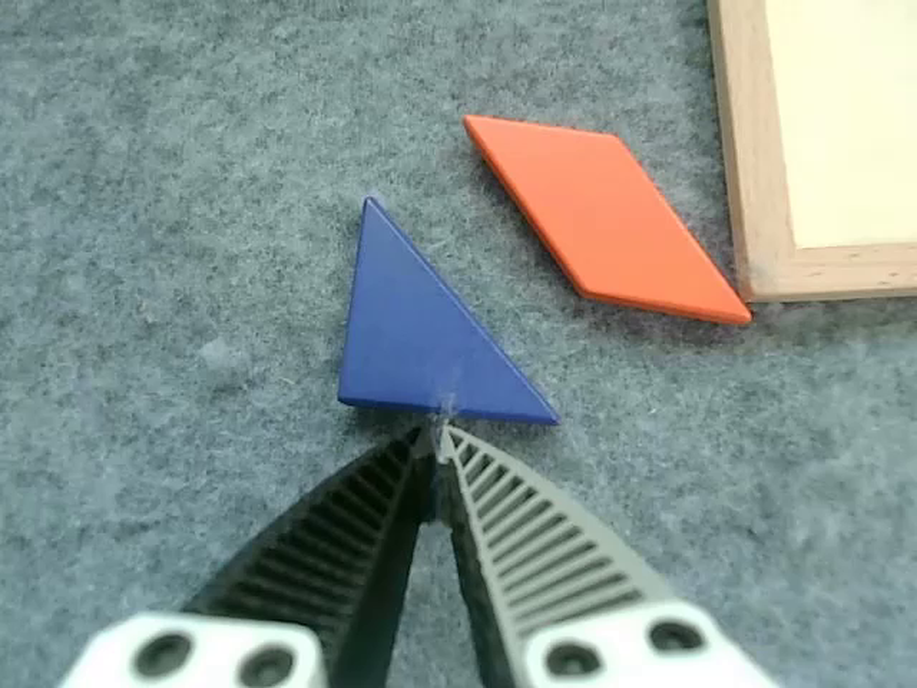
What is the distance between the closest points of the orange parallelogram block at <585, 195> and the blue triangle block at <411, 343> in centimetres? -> 2.0 cm
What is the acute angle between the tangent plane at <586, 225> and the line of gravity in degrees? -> 88°
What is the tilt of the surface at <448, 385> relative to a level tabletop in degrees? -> 2°
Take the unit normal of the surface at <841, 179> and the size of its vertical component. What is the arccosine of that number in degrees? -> 2°
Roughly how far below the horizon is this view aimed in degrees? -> 79°
